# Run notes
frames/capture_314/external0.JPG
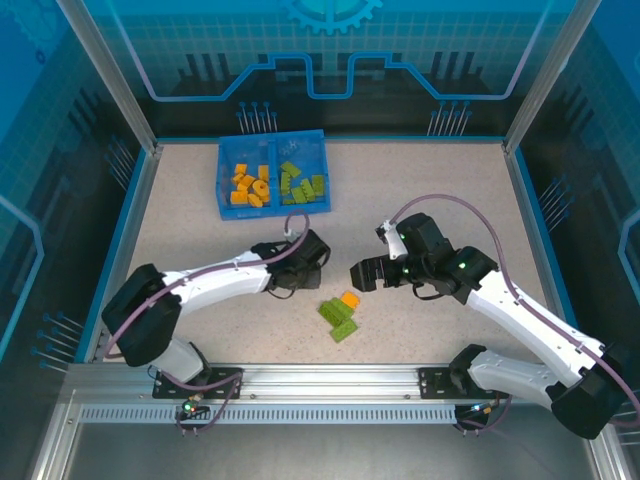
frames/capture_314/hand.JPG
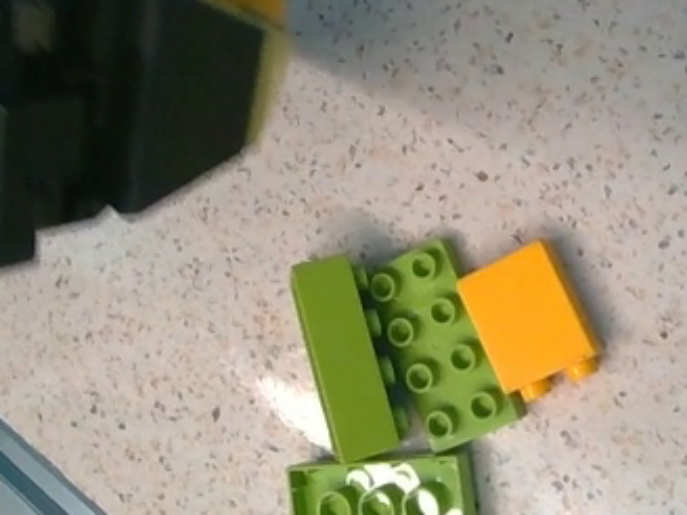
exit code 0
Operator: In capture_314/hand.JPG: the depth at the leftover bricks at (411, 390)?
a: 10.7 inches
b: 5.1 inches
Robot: a
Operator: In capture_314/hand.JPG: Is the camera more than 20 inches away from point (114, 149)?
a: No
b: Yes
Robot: a
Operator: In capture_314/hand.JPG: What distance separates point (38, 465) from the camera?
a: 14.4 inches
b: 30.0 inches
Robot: a
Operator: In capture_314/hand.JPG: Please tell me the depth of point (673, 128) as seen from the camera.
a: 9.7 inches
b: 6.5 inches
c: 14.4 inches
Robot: a
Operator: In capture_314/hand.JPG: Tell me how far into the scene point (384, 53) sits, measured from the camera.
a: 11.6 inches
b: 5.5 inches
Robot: a
